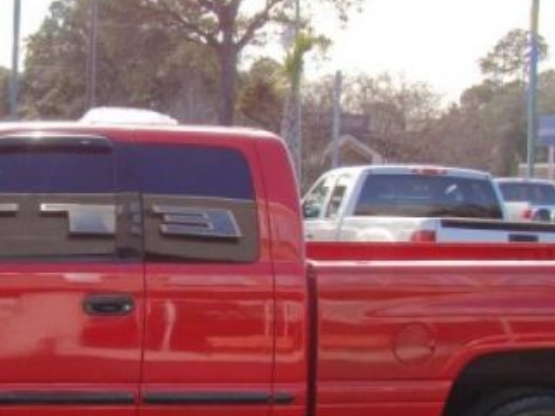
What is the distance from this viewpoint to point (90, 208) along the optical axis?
4900 millimetres

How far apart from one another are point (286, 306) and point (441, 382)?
0.78 metres

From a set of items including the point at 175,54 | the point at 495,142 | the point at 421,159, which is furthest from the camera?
the point at 495,142

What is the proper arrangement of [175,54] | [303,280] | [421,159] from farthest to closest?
[421,159] → [175,54] → [303,280]

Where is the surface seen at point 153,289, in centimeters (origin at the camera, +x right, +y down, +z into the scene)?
(-52, 34, 483)

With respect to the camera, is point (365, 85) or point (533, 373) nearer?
point (533, 373)

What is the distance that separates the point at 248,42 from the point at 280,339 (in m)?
33.1

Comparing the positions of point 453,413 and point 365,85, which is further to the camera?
point 365,85

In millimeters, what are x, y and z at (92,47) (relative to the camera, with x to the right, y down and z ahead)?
(-4940, -4315, 30891)

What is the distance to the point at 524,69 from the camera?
75949 millimetres

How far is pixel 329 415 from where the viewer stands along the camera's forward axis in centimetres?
506

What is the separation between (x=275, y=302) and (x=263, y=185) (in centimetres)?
52

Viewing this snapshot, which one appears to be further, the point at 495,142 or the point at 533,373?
the point at 495,142

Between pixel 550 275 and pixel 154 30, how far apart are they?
3290 cm

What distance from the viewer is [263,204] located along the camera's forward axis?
16.7 feet

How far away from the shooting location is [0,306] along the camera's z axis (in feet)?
15.4

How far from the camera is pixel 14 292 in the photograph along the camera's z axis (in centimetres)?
469

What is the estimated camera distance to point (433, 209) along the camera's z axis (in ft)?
42.6

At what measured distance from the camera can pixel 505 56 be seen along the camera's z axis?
78.1 meters

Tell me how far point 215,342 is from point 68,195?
88cm

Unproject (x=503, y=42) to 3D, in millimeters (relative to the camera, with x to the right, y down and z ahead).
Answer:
(14504, -10753, 78122)

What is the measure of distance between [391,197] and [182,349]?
8.28m

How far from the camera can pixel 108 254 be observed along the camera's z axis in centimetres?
485
